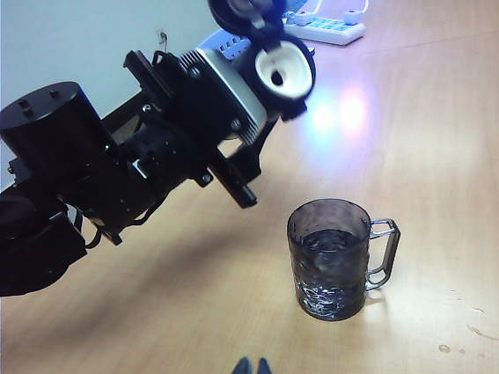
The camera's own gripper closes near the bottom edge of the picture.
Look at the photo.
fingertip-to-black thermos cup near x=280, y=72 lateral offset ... Right by 5 mm.
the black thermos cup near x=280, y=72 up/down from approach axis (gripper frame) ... Up by 53 mm.
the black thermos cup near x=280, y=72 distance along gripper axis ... 258 mm.
